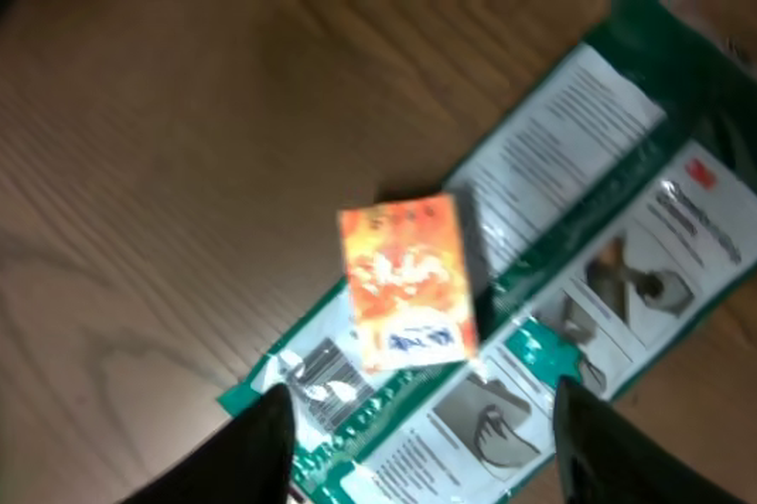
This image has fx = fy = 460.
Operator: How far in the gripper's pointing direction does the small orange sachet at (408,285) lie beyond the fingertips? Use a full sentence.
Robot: Measured along the approach axis, the fingertips are short of the small orange sachet at (408,285) by 11.1 cm.
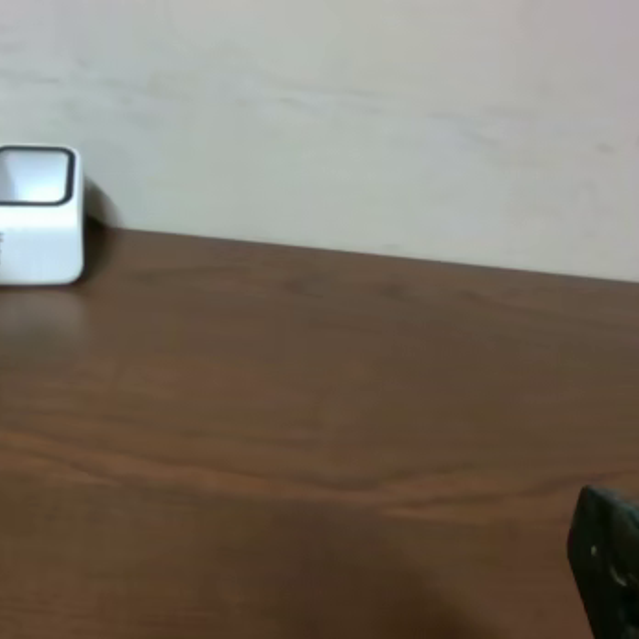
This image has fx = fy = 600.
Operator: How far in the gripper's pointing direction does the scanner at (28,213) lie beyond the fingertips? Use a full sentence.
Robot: Measured along the approach axis, the fingertips are short of the scanner at (28,213) by 39.3 cm.
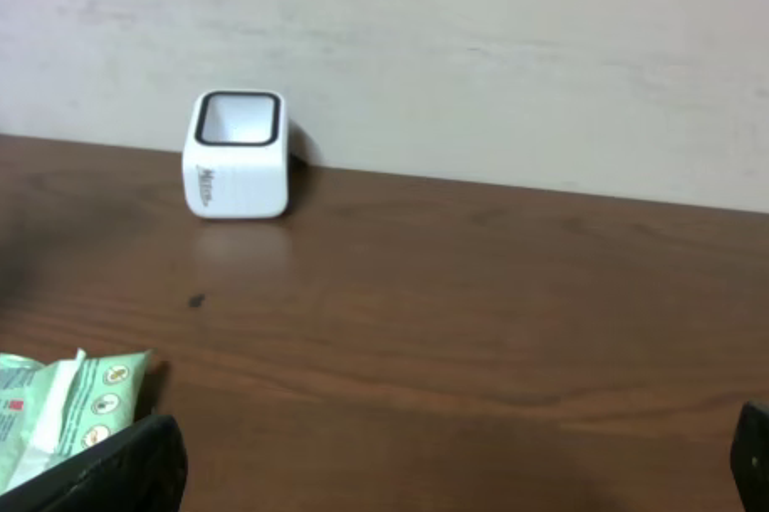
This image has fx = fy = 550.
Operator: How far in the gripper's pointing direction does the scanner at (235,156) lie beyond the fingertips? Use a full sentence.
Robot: Measured along the approach axis, the fingertips are short of the scanner at (235,156) by 38.9 cm.
